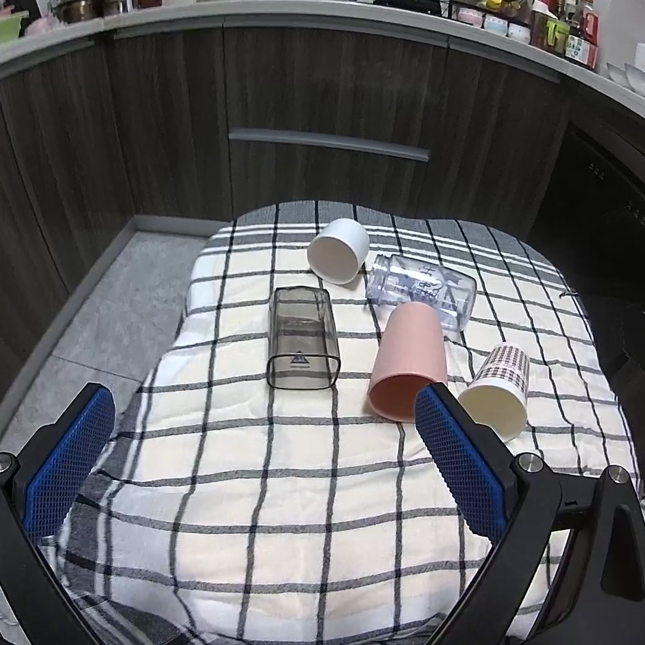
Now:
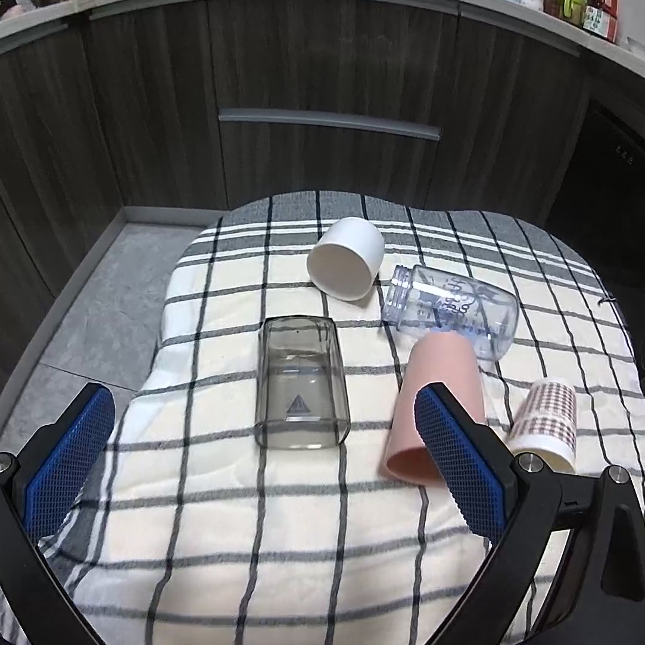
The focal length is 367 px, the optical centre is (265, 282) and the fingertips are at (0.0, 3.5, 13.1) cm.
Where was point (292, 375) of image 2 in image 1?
[295, 336]
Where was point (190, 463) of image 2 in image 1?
[213, 399]
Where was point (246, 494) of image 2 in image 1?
[258, 423]
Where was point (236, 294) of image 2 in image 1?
[249, 277]
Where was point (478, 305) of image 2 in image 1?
[446, 289]
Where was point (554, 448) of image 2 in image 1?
[504, 386]
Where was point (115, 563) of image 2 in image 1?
[146, 481]
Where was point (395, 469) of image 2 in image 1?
[377, 407]
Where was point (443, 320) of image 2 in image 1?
[417, 301]
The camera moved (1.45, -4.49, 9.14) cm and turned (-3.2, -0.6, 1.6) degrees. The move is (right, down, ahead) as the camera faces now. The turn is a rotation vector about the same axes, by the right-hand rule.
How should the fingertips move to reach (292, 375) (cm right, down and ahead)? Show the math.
In image 1: (295, 336)
Lens distortion: small
Corrected for the turn = (295, 336) rotated by (3.2, 0.6, -1.6) degrees = (300, 314)
Shift in y = 314 - 375 = -61 px
Pixels from centre = 314 - 282 = 32 px
Depth = (focal length · move down - pixels from centre · move ahead) / shift = (367 · (-4.49) - 32 · 9.14) / (-61) = (-1647.83 - 292.48) / (-61) = -1940.31 / (-61) = 31.8 cm
Right of the camera ≈ 2.4 cm
Down from the camera ≈ 8.3 cm
Offset = (right, down, depth) - fingertips = (2.4, 8.3, 31.8) - (0.0, 3.5, 13.1) = (2.4, 4.8, 18.7) cm
Between the fingers? no
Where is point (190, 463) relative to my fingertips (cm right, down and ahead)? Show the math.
In image 1: (213, 399)
Lens distortion: too large to triangulate
Depth by eye ≈ 25.9 cm
Right of the camera ≈ -5.9 cm
Down from the camera ≈ 14.2 cm
Offset = (right, down, depth) - fingertips = (-5.9, 14.2, 25.9) - (0.0, 3.5, 13.1) = (-5.9, 10.7, 12.8) cm
Between the fingers? no
